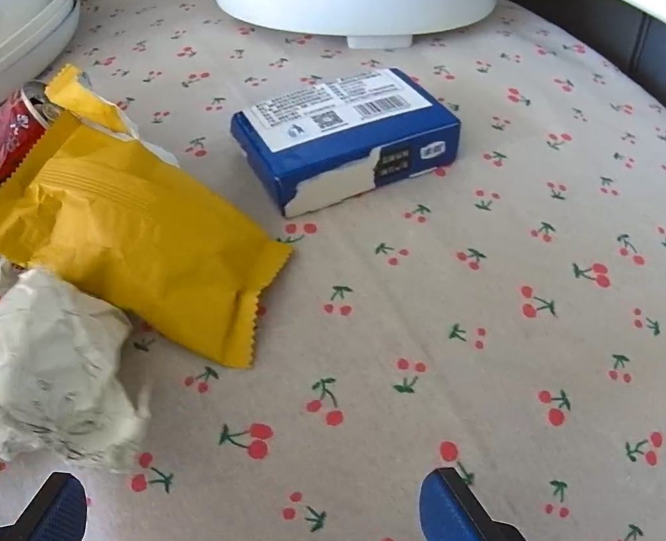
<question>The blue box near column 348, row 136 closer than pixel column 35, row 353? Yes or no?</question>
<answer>no</answer>
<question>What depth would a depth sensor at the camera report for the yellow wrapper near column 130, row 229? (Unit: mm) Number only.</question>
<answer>153</answer>
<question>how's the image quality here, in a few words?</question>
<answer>a bit soft, but clear enough</answer>
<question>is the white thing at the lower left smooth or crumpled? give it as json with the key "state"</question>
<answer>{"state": "crumpled"}</answer>
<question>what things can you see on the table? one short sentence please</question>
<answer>there's a blue box, a yellow packet, a crumpled white paper, part of a red can and some white items at the back.</answer>
